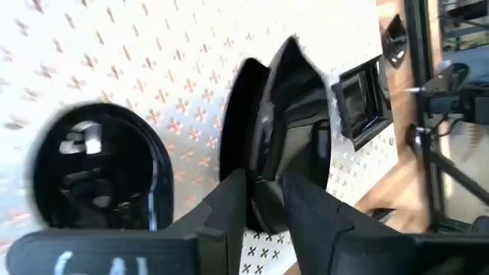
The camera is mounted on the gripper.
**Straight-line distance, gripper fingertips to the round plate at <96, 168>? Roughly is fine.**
The straight-line distance between the gripper tips and the round plate at <96, 168> is 7 centimeters.

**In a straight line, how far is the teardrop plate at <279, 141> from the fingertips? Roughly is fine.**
Right now, the teardrop plate at <279, 141> is 3 centimeters from the gripper tips.

